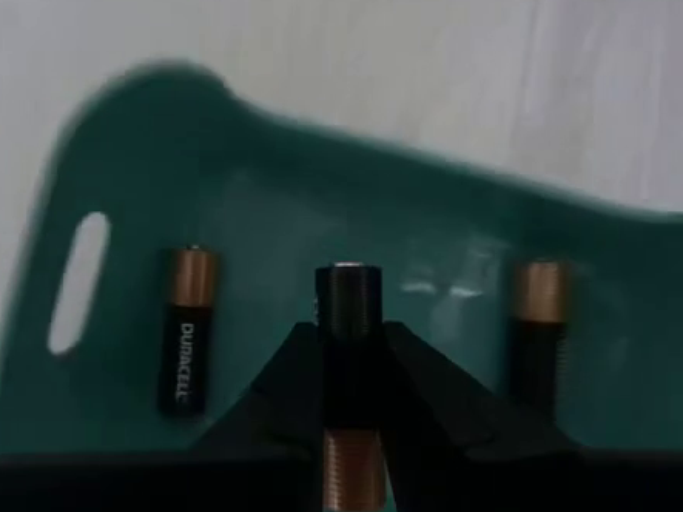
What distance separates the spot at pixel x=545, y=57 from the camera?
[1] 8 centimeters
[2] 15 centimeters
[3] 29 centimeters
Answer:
[2] 15 centimeters
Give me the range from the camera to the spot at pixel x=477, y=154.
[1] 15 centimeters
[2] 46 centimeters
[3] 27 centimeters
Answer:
[1] 15 centimeters
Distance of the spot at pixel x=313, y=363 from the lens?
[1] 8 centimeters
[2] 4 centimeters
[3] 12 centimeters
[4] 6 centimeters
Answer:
[1] 8 centimeters
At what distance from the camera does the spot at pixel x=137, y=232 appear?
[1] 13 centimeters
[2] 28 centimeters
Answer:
[1] 13 centimeters
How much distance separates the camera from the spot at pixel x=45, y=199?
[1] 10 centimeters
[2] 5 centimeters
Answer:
[1] 10 centimeters
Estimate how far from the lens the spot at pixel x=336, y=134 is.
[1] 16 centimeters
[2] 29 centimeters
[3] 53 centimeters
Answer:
[1] 16 centimeters
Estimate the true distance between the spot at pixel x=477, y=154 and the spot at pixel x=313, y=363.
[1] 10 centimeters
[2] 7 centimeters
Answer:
[1] 10 centimeters
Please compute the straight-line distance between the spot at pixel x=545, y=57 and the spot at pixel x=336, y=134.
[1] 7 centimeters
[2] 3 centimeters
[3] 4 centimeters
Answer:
[1] 7 centimeters
